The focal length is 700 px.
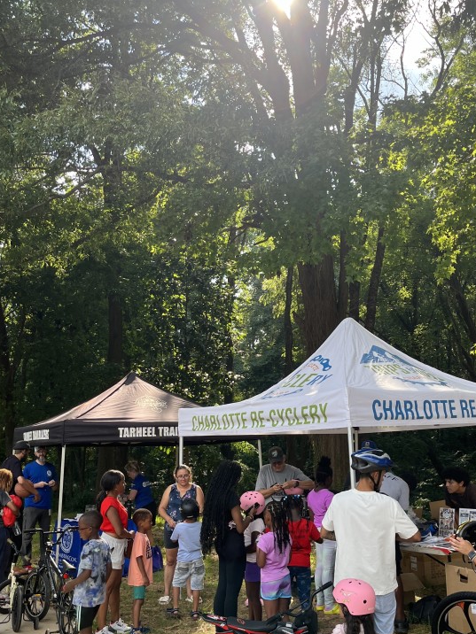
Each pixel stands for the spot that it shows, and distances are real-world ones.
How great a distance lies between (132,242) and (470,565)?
16.8 metres

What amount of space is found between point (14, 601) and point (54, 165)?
7.27m

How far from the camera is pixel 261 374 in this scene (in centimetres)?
3027

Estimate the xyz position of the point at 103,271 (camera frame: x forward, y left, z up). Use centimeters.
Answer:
(2232, 428, 144)

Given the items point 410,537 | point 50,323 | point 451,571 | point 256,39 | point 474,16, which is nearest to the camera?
point 410,537

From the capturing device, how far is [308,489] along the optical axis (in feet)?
28.6

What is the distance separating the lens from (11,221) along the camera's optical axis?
1401cm

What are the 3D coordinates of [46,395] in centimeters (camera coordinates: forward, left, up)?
(2475, 678, -279)

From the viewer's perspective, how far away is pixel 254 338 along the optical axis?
36316mm

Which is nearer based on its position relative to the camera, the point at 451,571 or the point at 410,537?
the point at 410,537

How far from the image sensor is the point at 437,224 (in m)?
16.8

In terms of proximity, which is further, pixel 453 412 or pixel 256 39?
pixel 256 39

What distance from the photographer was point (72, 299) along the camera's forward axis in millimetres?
23315

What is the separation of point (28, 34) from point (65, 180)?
4.62 metres

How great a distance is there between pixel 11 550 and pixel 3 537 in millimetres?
259

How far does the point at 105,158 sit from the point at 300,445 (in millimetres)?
17676

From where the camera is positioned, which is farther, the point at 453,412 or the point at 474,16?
the point at 474,16

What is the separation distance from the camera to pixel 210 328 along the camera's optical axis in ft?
80.6

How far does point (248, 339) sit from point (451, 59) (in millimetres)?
20415

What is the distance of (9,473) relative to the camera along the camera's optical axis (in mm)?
8957

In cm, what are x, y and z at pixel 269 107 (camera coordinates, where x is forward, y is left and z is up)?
(1427, -63, 424)

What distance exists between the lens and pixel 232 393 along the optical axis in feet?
85.6

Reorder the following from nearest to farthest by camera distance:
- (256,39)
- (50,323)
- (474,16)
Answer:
(474,16) < (256,39) < (50,323)
